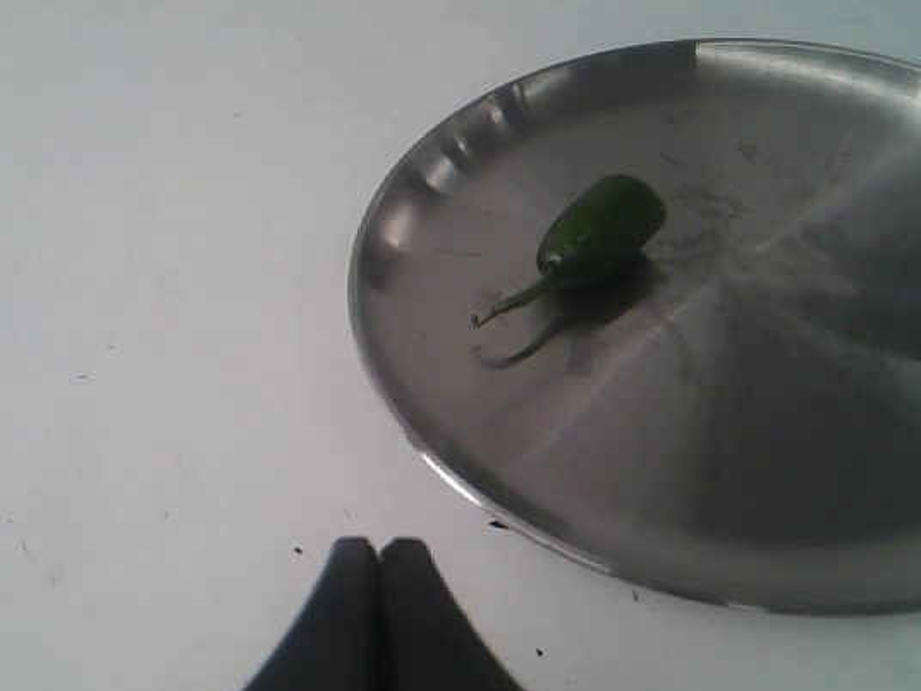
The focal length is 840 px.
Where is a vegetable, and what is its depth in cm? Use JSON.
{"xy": [603, 226], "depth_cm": 28.7}
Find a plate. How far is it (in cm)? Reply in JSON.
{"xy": [681, 466], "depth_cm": 24.6}
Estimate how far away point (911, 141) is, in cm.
32.2
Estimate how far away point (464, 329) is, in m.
0.294
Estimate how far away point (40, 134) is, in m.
0.429
